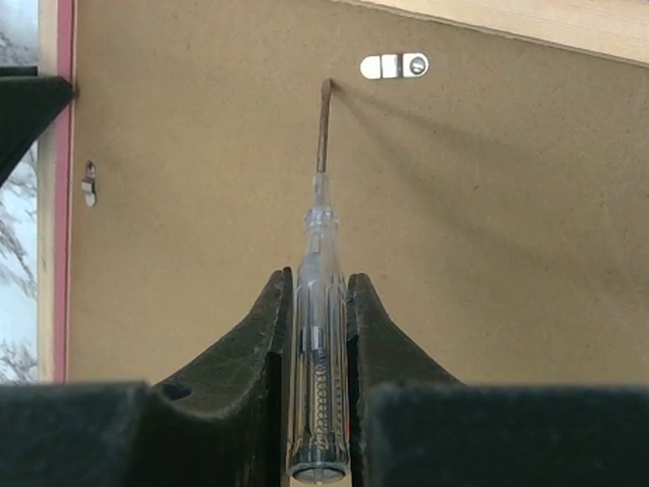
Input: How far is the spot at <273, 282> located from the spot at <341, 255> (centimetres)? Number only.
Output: 8.4
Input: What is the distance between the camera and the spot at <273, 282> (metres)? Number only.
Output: 0.135
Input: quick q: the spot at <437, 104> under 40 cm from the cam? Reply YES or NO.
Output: YES
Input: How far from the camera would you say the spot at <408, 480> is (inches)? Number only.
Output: 1.2
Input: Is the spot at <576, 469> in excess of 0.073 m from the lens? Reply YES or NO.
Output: NO
